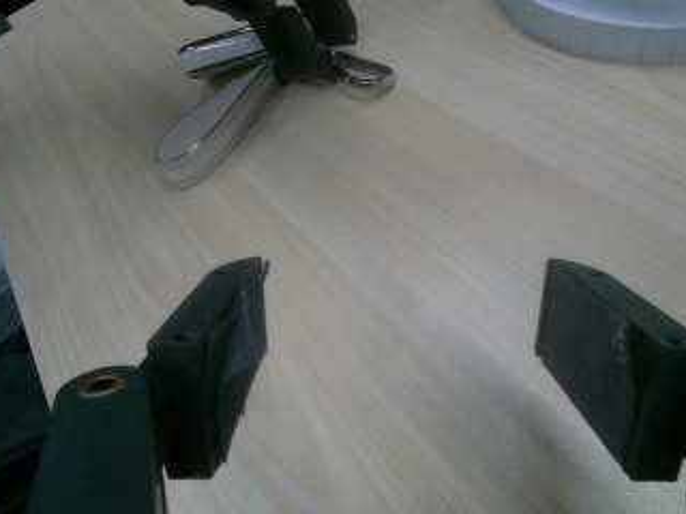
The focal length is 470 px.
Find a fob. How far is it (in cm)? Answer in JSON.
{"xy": [221, 54], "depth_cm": 23.9}
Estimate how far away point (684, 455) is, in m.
0.070
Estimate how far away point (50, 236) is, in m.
0.223
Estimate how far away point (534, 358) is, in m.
0.135
